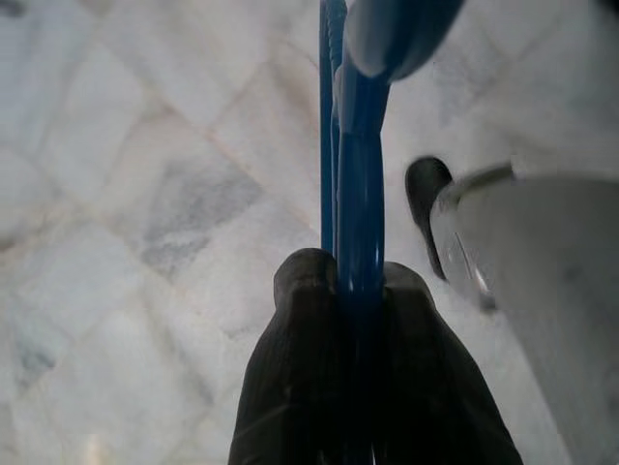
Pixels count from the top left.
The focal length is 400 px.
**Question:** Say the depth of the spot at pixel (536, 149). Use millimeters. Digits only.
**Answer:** 573

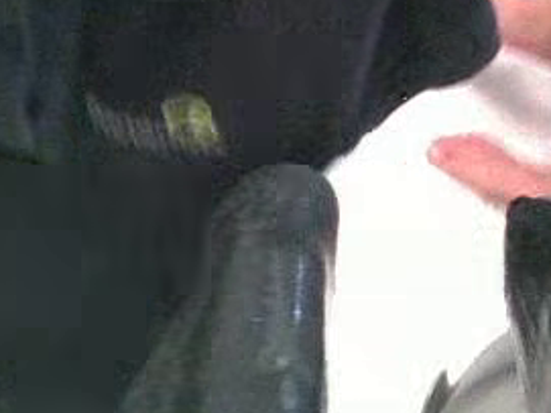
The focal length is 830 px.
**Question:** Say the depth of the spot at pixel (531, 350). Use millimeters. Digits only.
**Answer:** 83

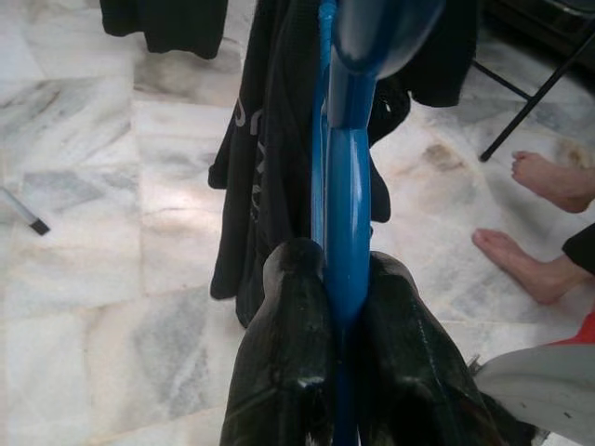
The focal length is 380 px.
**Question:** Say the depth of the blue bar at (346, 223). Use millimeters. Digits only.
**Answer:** 74

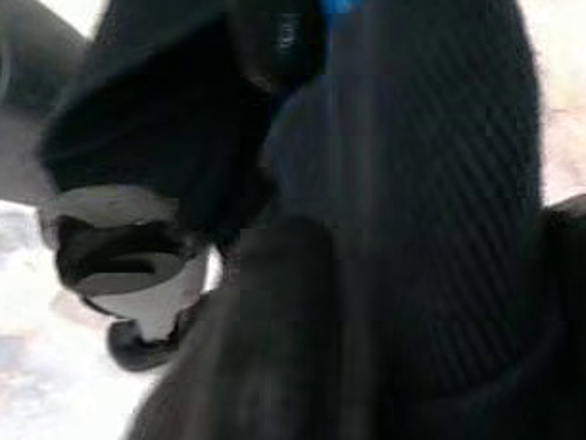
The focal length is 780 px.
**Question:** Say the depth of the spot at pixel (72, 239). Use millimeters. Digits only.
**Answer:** 408

